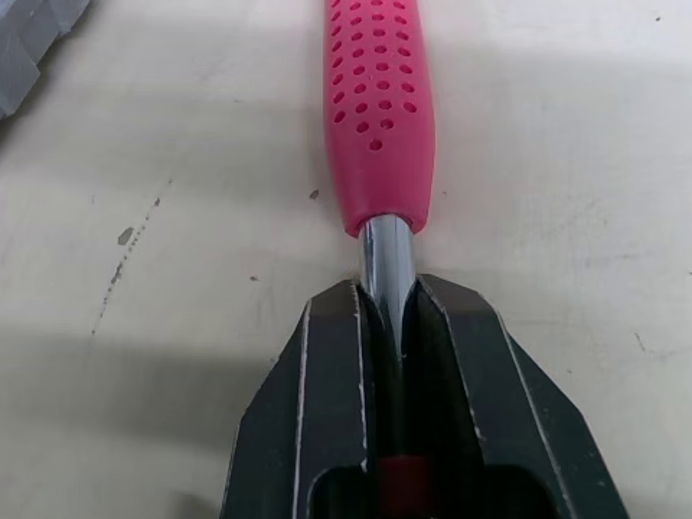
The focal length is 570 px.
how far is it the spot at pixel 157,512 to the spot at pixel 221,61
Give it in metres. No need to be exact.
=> 0.09 m or so.
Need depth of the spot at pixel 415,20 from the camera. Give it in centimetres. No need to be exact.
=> About 12 cm.
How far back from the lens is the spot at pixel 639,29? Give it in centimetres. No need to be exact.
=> About 13 cm from the camera.
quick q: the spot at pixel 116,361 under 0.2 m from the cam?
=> yes
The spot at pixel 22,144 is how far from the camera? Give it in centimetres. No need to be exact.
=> 12 cm, roughly.
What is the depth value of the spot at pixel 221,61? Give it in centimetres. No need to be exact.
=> I'd say 13 cm.
